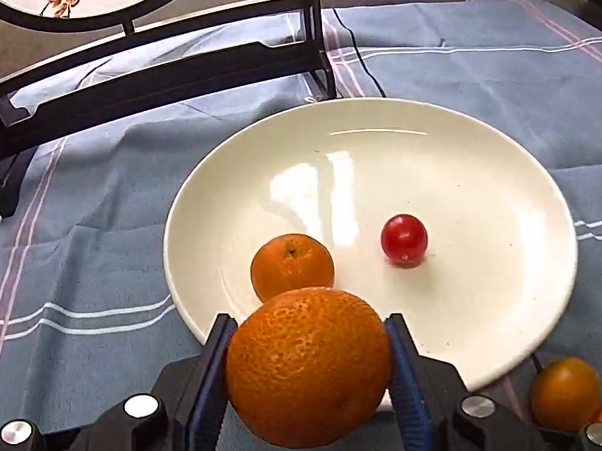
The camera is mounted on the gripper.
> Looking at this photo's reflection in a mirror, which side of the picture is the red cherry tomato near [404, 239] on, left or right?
left
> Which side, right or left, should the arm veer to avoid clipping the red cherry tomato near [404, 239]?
left
